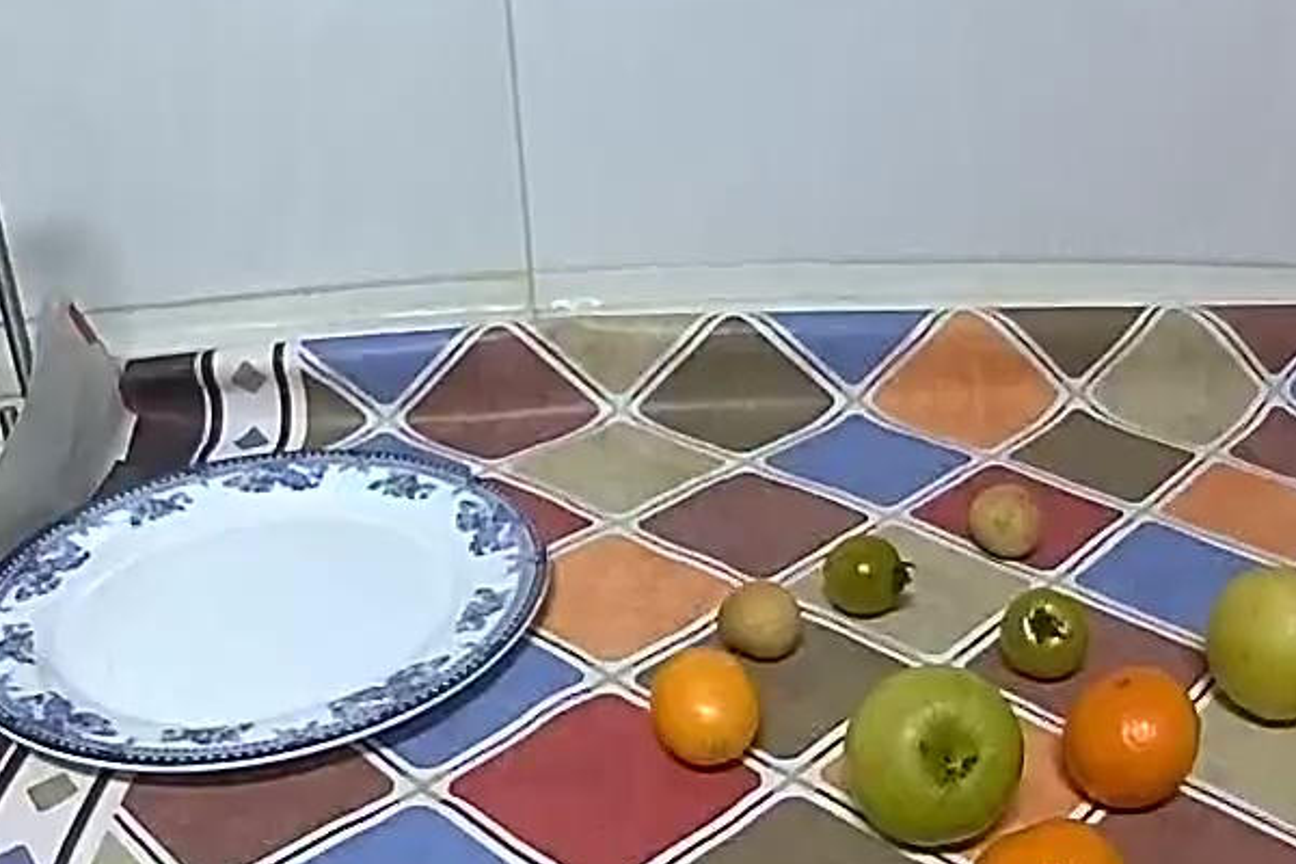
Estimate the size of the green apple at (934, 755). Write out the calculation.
True span: about 4.7 cm
Edge pixels: (934, 666), (934, 845)
Apparent span = 845 - 666 = 179 px
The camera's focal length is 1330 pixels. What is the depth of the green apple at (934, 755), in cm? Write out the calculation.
Depth = focal length * true span / apparent span = 1330 * 4.7 / 179 = 34.9 cm
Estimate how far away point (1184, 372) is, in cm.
56.5
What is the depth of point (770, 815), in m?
0.365
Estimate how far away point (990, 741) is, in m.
0.328
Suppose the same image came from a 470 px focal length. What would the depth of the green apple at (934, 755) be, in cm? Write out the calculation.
Depth = focal length * true span / apparent span = 470 * 4.7 / 179 = 12.3 cm
